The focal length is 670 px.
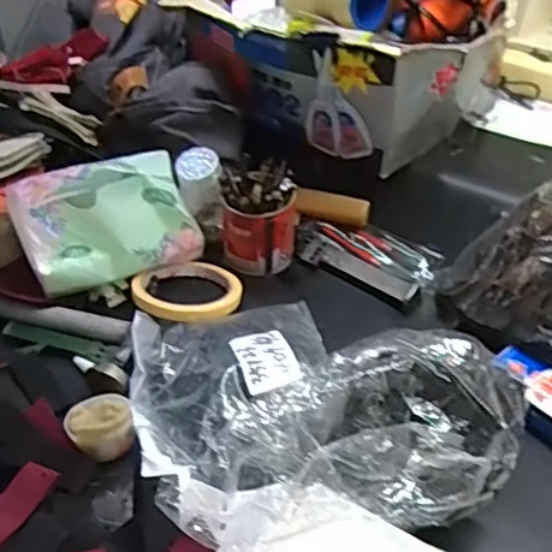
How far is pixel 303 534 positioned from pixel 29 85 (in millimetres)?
509

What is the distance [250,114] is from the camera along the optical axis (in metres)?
0.639

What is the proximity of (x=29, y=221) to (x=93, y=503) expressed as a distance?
0.244 meters

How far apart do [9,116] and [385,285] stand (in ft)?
1.299

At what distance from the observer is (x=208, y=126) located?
0.623 meters

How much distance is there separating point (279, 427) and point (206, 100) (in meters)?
0.320

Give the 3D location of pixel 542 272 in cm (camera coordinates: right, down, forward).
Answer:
(19.5, -0.1, 51.8)

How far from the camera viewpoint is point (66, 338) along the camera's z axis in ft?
1.787

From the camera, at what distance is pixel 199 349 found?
49.5 cm

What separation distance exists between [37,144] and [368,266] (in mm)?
328

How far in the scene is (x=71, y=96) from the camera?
0.668m

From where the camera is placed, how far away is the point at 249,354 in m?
0.482

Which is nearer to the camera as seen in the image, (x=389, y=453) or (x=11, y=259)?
(x=389, y=453)

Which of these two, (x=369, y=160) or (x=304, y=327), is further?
(x=369, y=160)

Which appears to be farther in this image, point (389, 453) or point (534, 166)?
point (534, 166)

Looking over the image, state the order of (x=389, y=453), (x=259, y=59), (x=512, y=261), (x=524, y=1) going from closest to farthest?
(x=389, y=453) < (x=512, y=261) < (x=259, y=59) < (x=524, y=1)

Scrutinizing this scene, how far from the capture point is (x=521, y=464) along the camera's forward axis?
480mm

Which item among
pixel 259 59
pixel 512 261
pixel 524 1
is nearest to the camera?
pixel 512 261

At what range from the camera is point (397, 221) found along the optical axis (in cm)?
62.4

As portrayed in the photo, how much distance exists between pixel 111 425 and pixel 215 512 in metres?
0.096

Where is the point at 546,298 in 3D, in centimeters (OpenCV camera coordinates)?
(19.8, 1.9, 51.6)

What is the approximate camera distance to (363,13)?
1.893 feet

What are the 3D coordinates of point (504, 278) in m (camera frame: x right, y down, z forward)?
(0.174, 0.004, 0.539)
